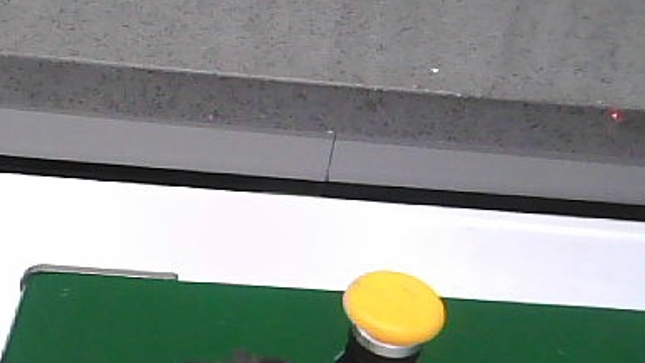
What's the grasp width for the yellow button near (390, 305)?
Probably around 3.6 centimetres.
What distance is the yellow button near (390, 305) from the camera at?
I'd estimate 31.1 centimetres.
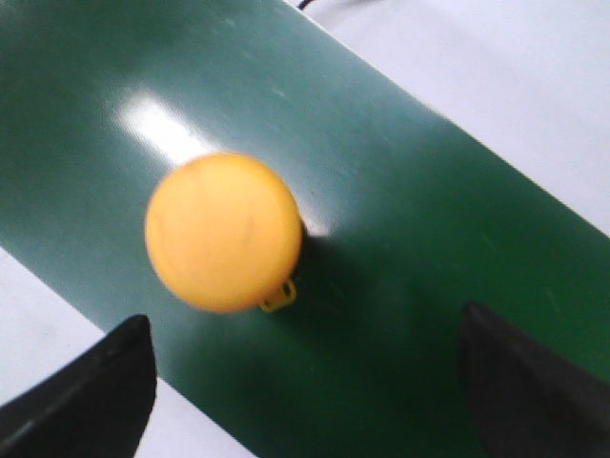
What distance is the yellow button near (223, 229) from the camera at?
I'd estimate 10.9 centimetres.
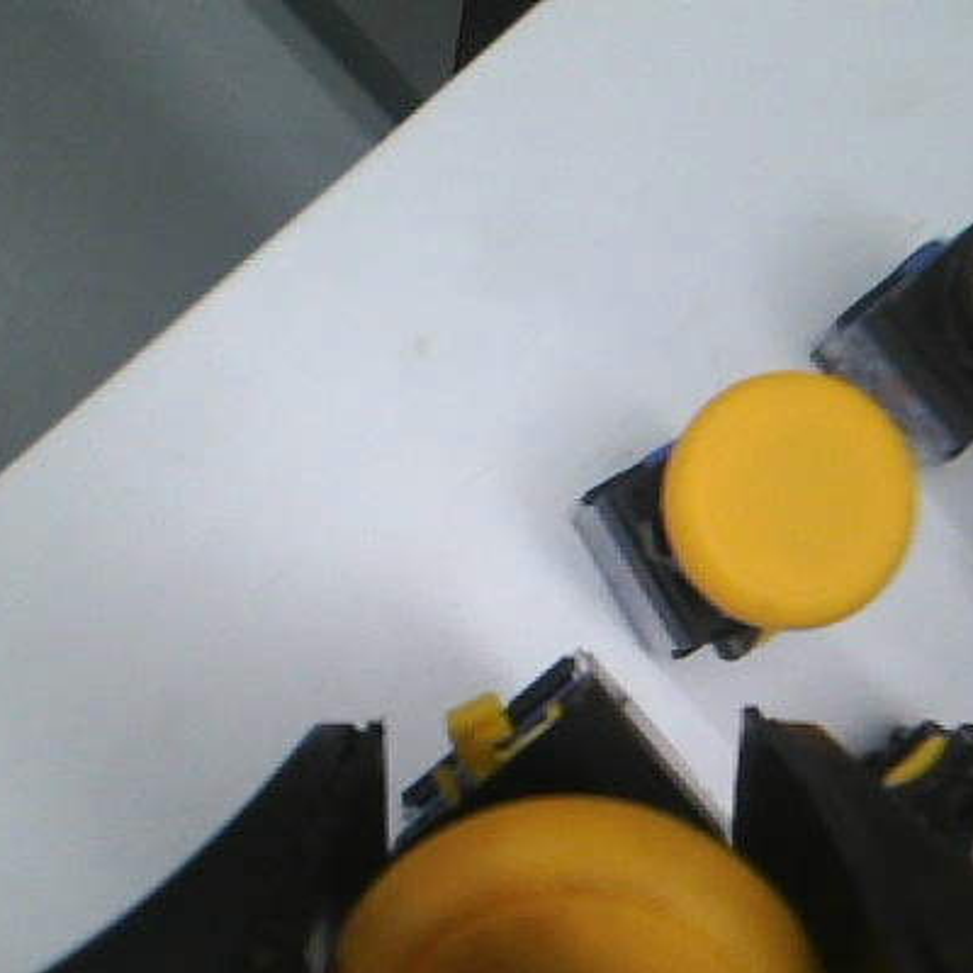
What distance is the yellow button near (789, 480) from the camera at?
I'd estimate 17.4 centimetres.
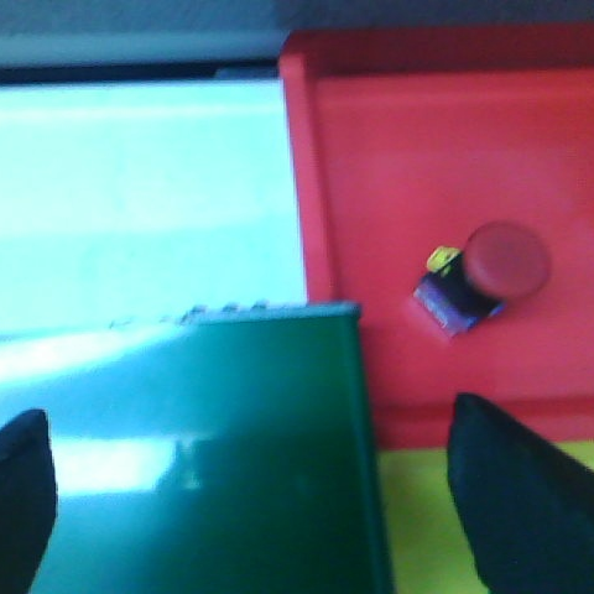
What distance is the red tray near (432, 133) from the camera at?
I'd estimate 37.5 centimetres.
